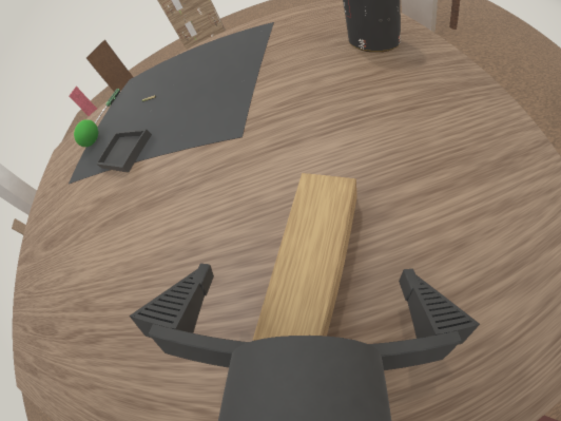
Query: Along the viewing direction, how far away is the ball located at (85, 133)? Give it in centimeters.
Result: The z-distance from the camera to the ball located at (85, 133) is 34.2 cm.
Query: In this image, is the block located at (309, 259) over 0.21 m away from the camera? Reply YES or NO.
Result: NO
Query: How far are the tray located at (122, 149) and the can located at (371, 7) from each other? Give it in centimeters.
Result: The can located at (371, 7) lies at a distance from the tray located at (122, 149) of about 39.3 cm.
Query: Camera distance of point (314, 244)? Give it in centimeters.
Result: The distance from the camera to point (314, 244) is 13.8 cm.
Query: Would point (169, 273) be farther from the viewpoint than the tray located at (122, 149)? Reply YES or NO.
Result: NO
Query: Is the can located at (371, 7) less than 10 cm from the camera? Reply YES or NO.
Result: NO
